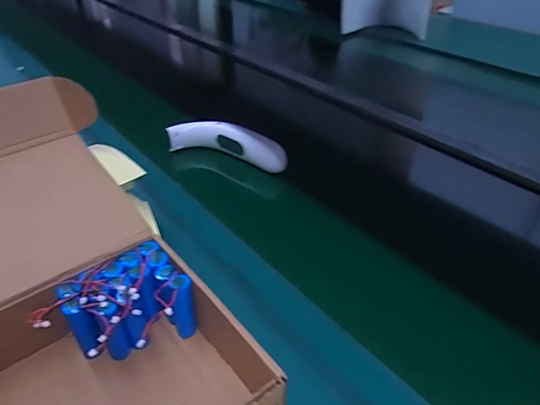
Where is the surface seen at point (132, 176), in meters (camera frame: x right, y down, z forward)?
(-0.154, -0.029, 0.455)

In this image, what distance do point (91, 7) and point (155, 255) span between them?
6.857ft

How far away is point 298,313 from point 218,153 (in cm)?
34.5

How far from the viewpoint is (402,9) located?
123.3cm

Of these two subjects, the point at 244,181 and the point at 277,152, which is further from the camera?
the point at 244,181

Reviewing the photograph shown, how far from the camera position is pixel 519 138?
1.147 m

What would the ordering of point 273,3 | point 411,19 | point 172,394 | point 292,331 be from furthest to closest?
point 273,3
point 411,19
point 292,331
point 172,394

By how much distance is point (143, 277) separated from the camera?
34.6cm

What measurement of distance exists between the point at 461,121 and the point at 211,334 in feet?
3.525

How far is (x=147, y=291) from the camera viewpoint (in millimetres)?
336

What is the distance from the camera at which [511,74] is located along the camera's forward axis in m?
1.076

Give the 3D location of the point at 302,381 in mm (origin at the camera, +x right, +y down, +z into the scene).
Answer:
(28, 156, 353)

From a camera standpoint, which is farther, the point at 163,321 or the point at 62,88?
the point at 62,88

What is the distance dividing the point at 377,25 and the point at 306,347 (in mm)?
1161

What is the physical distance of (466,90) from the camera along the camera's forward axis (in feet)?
3.786

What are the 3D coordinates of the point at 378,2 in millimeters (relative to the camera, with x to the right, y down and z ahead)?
(321, -594, 1203)

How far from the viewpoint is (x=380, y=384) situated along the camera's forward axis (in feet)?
1.120

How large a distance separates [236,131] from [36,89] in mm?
273

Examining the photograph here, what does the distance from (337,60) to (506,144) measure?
0.544 m

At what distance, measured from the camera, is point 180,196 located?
565 millimetres

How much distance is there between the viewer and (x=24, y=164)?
0.450 m

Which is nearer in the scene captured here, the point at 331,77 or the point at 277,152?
the point at 277,152

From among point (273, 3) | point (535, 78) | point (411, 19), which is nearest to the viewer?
point (535, 78)
